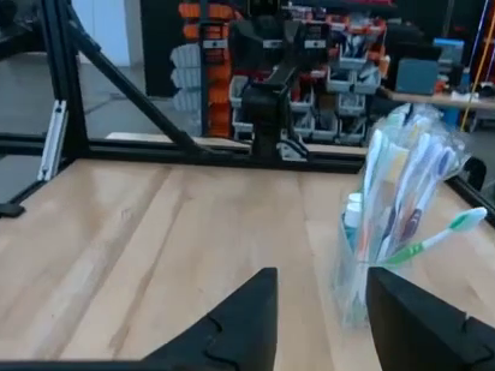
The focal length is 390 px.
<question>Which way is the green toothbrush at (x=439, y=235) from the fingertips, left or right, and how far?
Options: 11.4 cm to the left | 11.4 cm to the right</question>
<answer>11.4 cm to the right</answer>
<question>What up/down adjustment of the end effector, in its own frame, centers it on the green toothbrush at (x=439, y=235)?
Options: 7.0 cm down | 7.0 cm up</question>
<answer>7.0 cm down</answer>
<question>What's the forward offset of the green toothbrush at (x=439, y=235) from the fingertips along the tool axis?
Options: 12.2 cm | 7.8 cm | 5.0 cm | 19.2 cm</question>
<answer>19.2 cm</answer>
